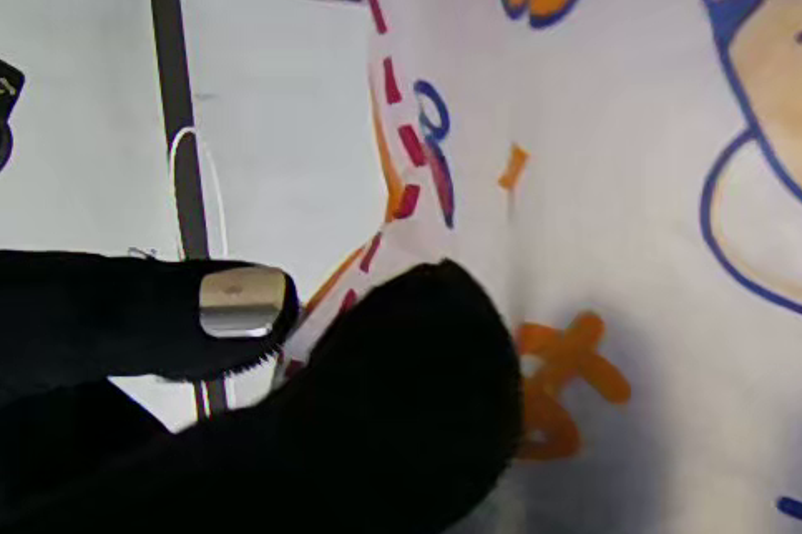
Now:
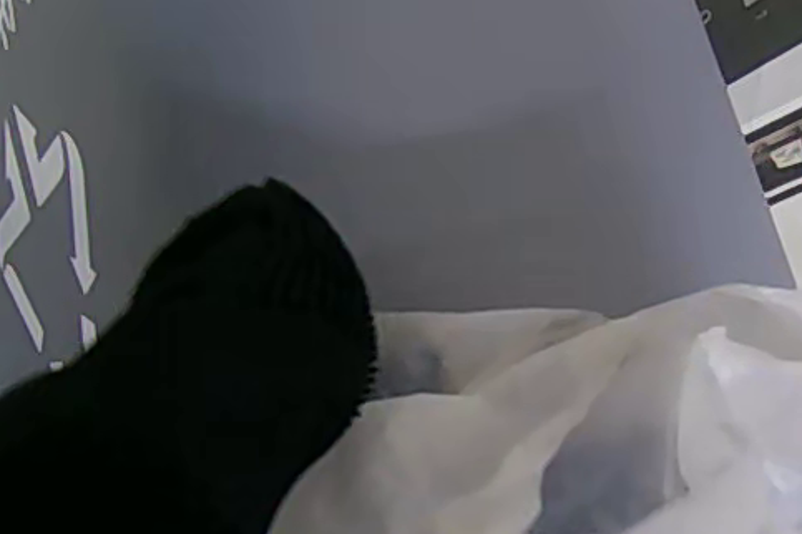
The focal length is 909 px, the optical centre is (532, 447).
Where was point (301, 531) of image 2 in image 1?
moved
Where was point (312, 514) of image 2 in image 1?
moved
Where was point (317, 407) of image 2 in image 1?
on the gripper
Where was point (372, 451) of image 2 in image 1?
moved
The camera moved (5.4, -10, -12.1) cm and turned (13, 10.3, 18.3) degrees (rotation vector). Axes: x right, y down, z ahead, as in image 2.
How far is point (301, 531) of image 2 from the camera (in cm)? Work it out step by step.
Same point in image 1: it moved, so can't triangulate
Depth: about 8.2 cm
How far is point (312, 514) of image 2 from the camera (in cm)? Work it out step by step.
Same point in image 1: it moved, so can't triangulate
Depth: about 8.2 cm
